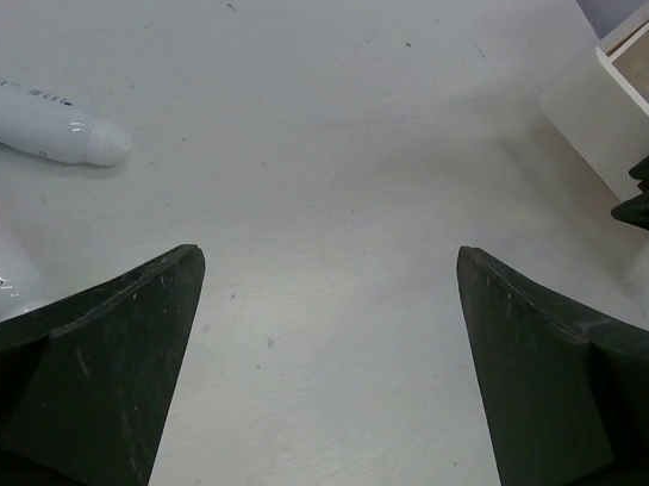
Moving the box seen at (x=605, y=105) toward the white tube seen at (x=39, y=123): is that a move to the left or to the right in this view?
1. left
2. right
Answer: 1
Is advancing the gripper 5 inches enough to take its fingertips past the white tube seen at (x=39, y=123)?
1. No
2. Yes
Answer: 1
